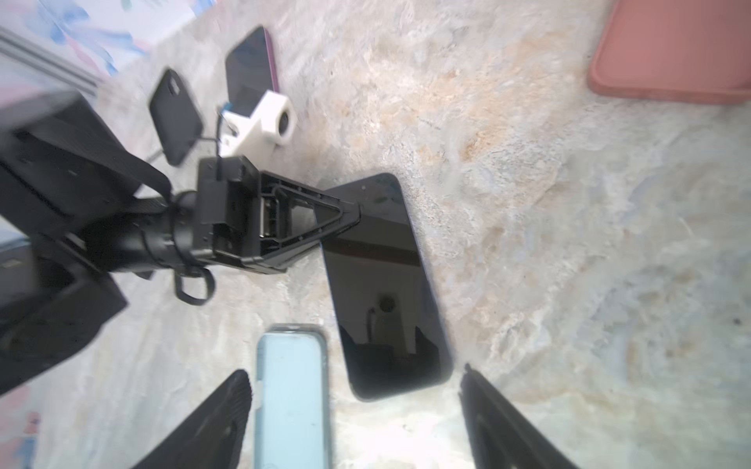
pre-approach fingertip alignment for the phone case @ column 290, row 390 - Left: 55 mm / down: 133 mm
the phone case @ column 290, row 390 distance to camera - 235 mm
